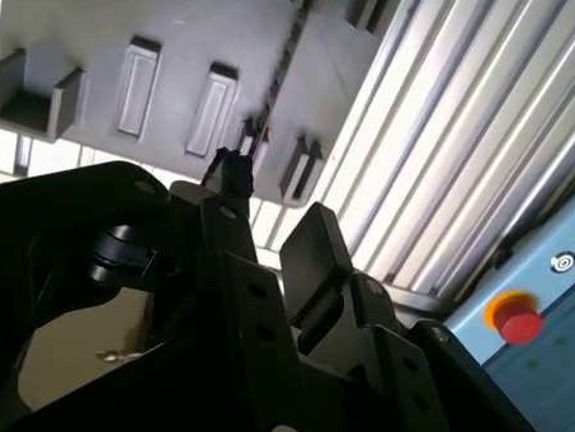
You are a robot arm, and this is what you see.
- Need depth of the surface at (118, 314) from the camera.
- It's about 523 millimetres away.
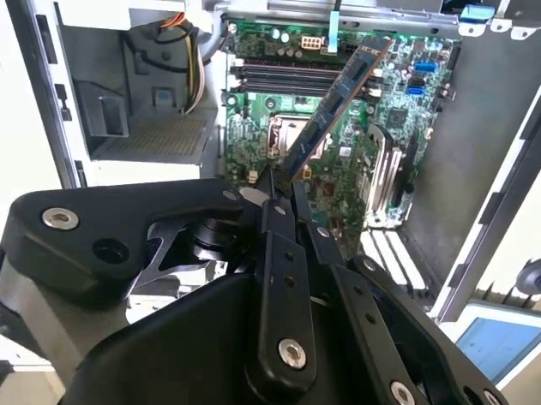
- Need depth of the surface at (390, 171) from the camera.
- It's about 412 millimetres away.
